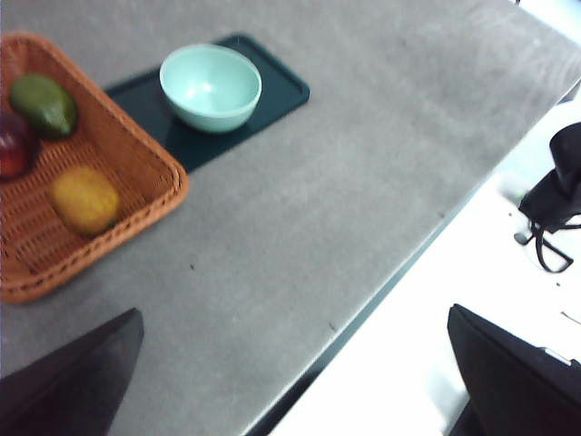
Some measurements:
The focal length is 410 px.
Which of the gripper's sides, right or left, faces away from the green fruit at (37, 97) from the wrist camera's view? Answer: Right
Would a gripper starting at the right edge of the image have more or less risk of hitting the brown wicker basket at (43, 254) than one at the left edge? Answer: Less
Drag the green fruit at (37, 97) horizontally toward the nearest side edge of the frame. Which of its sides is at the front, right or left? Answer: Left
